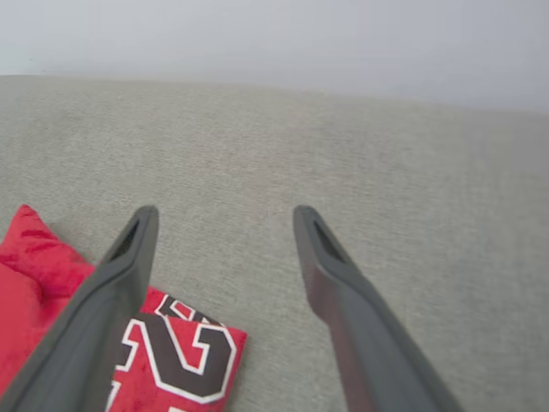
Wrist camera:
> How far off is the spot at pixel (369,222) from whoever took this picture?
Approx. 25.9 cm
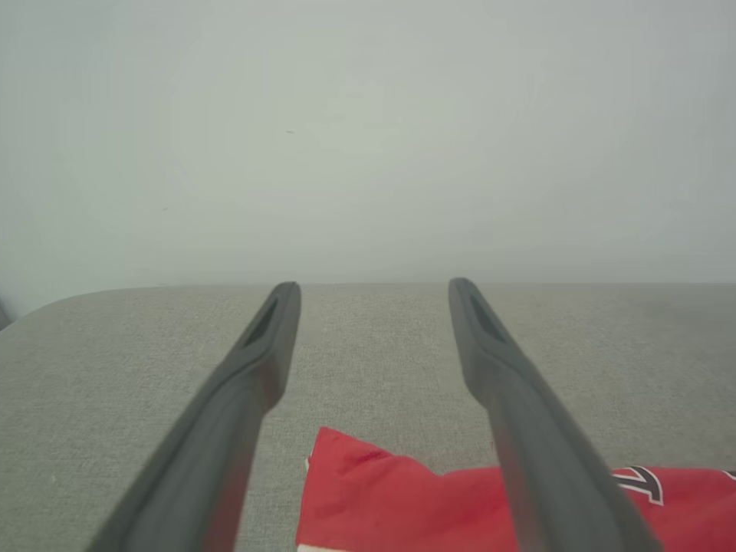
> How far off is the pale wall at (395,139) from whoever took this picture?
Approx. 55.7 cm
